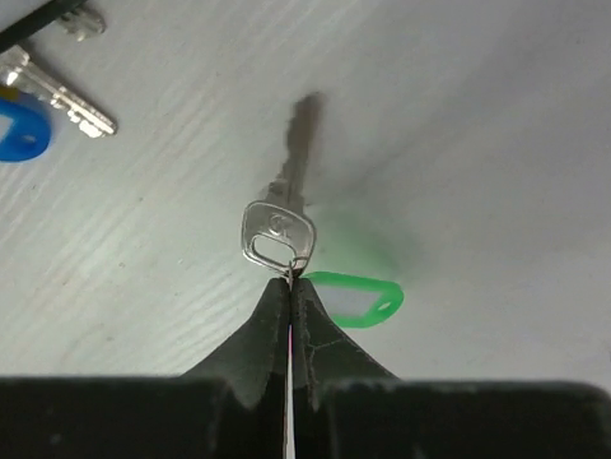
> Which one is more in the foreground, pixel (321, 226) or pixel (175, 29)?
Pixel (175, 29).
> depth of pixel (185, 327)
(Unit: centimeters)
20.0 cm.
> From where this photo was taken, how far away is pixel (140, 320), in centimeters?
19.7 cm.
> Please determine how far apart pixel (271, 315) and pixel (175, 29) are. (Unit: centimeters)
7.5 cm.
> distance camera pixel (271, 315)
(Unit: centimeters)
10.9 cm.
